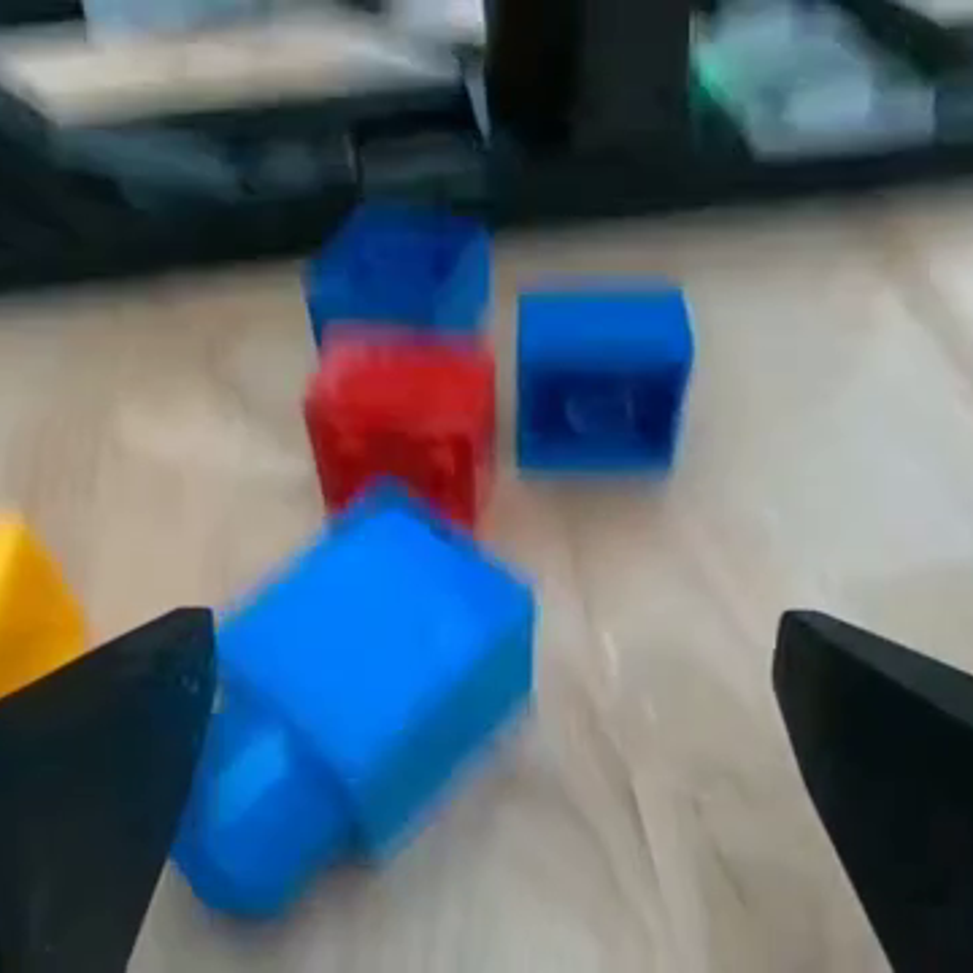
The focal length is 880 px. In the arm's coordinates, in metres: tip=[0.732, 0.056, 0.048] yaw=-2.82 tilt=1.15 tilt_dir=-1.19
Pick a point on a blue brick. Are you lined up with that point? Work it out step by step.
Blue brick: pixel (398, 271)
Going straight down, the gripper lands at: (505, 709)
Offset right in the picture ~ -0.015 m
Offset up in the picture ~ 0.103 m
Picture right, in the arm's axes = (cos(yaw), sin(yaw)) = (cos(-2.82), sin(-2.82)) = (-0.949, -0.316)
Picture up, in the arm's axes = (-sin(yaw), cos(yaw)) = (0.316, -0.949)
Move = offset right * picture right + offset up * picture up = -0.015 * (-0.949, -0.316) + 0.103 * (0.316, -0.949) = (0.047, -0.093) m
Target = tip + move = (0.732, 0.056) + (0.047, -0.093) = (0.779, -0.037) m
Length of the move = sqrt(0.047**2 + (-0.093)**2) = 0.104 m
Lined up (within 0.02 m)? 0.104 >= 0.02, so no
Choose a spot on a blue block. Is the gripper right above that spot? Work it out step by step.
Blue block: pixel (374, 652)
Going straight down, the gripper lands at: (505, 709)
Offset right in the picture ~ -0.017 m
Offset up in the picture ~ 0.003 m
Picture right, in the arm's axes = (cos(yaw), sin(yaw)) = (cos(-2.82), sin(-2.82)) = (-0.949, -0.316)
Picture up, in the arm's axes = (-sin(yaw), cos(yaw)) = (0.316, -0.949)
Move = offset right * picture right + offset up * picture up = -0.017 * (-0.949, -0.316) + 0.003 * (0.316, -0.949) = (0.017, 0.003) m
Target = tip + move = (0.732, 0.056) + (0.017, 0.003) = (0.749, 0.059) m
Length of the move = sqrt(0.017**2 + 0.003**2) = 0.017 m
Lined up (within 0.02 m)? 0.017 < 0.02, so yes
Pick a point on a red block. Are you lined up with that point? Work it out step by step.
Red block: pixel (398, 395)
Going straight down, the gripper lands at: (505, 709)
Offset right in the picture ~ -0.014 m
Offset up in the picture ~ 0.055 m
Picture right, in the arm's axes = (cos(yaw), sin(yaw)) = (cos(-2.82), sin(-2.82)) = (-0.949, -0.316)
Picture up, in the arm's axes = (-sin(yaw), cos(yaw)) = (0.316, -0.949)
Move = offset right * picture right + offset up * picture up = -0.014 * (-0.949, -0.316) + 0.055 * (0.316, -0.949) = (0.031, -0.048) m
Target = tip + move = (0.732, 0.056) + (0.031, -0.048) = (0.763, 0.008) m
Length of the move = sqrt(0.031**2 + (-0.048)**2) = 0.057 m
Lined up (within 0.02 m)? 0.057 >= 0.02, so no
